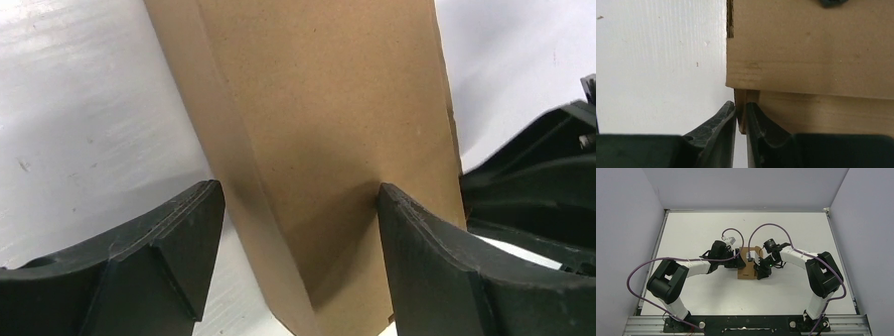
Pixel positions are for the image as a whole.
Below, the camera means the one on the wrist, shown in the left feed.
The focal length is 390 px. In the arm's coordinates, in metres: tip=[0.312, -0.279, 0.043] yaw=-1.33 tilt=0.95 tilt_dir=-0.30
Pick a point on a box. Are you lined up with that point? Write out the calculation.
Box: pixel (307, 51)
Going straight down, the gripper lands at: (296, 183)
Gap right in the image: about -0.006 m, ignoring height (the point only appears right of the landing spot because of the viewpoint)
Gap up in the image: about 0.048 m
Image right, in the arm's axes = (cos(yaw), sin(yaw)) = (cos(-1.33), sin(-1.33)) = (0.238, -0.971)
Image up, in the arm's axes = (-sin(yaw), cos(yaw)) = (0.971, 0.238)
Move = gap right * image right + gap up * image up = -0.006 * (0.238, -0.971) + 0.048 * (0.971, 0.238) = (0.045, 0.017) m
New position = tip + move = (0.312, -0.279) + (0.045, 0.017) = (0.357, -0.262) m
Distance to move = sqrt(0.045^2 + 0.017^2) = 0.048 m
Lined up (within 0.02 m)? 0.048 >= 0.02, so no
